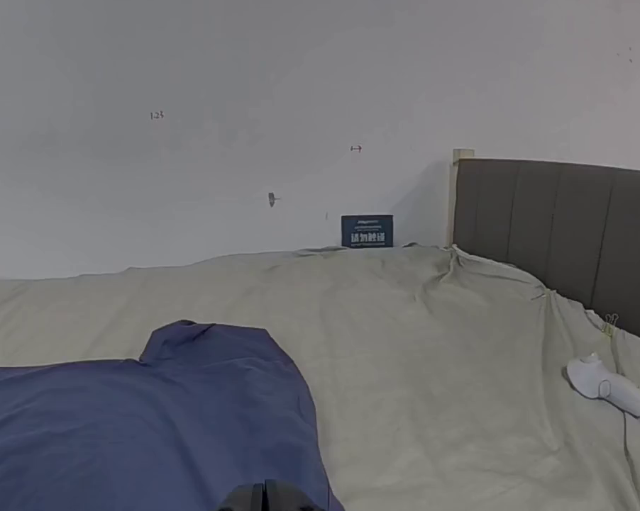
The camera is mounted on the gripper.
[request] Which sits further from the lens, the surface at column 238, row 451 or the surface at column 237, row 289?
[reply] the surface at column 237, row 289
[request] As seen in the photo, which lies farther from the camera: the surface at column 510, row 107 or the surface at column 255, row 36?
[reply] the surface at column 510, row 107
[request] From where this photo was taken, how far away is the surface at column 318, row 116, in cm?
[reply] 121.6 cm
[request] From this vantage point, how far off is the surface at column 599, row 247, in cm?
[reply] 65.6 cm
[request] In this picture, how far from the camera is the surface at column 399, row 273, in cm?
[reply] 97.0 cm
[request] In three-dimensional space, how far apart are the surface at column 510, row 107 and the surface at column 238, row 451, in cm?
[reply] 145.1 cm
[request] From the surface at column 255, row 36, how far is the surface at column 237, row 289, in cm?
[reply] 79.0 cm
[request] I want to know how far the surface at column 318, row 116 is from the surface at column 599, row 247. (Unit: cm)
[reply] 86.7 cm
